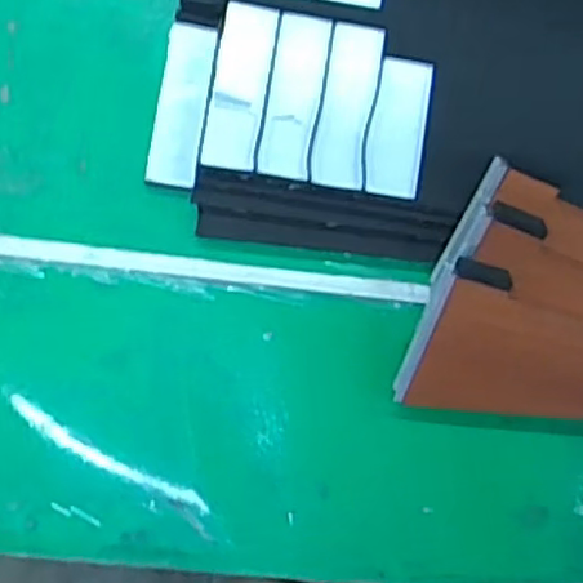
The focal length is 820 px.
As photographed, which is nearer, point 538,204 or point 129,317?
point 538,204

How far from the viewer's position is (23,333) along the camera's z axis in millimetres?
442

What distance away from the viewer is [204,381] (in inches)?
17.35

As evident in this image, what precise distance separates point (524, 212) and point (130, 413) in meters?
0.228

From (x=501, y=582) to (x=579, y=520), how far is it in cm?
5.6

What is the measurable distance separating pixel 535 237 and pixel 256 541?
0.214m

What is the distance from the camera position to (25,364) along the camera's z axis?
17.35 inches

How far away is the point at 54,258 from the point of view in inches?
17.49

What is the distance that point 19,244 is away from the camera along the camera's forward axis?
44.7 centimetres

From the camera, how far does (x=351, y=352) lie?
1.443 ft

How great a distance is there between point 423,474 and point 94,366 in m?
0.183

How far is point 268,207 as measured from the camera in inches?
17.19

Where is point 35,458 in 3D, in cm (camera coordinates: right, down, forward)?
(-13.2, 8.7, 43.7)

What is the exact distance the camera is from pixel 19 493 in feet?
1.425

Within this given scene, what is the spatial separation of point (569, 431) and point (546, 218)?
0.122 metres

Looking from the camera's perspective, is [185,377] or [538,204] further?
[185,377]

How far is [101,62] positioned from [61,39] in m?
0.025

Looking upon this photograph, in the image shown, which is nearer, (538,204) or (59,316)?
(538,204)

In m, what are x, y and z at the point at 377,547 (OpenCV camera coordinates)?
(0.046, 0.136, 0.433)

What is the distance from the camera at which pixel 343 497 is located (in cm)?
43.5

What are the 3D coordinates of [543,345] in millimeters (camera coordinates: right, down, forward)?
(130, 28, 412)
